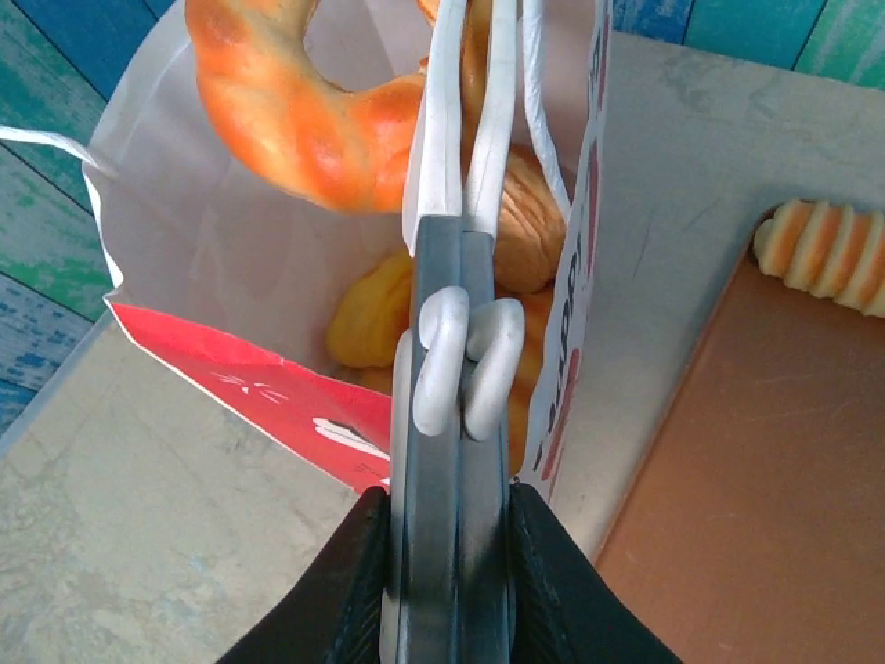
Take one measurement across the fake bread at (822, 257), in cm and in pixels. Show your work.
Physical size ≈ 5.7 cm
Edges: (815, 294), (833, 205)
Apparent size = √((833 - 815)² + (294 - 205)²) = 91 px
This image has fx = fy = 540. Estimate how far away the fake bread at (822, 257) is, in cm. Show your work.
Distance from the camera = focal length × physical size / apparent size = 540 × 5.7 / 91 = 33.8 cm
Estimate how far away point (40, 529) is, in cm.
40.3
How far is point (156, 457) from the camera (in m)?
0.409
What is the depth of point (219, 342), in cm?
13.1
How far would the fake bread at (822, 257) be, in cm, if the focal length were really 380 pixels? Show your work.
Distance from the camera = focal length × physical size / apparent size = 380 × 5.7 / 91 = 23.8 cm
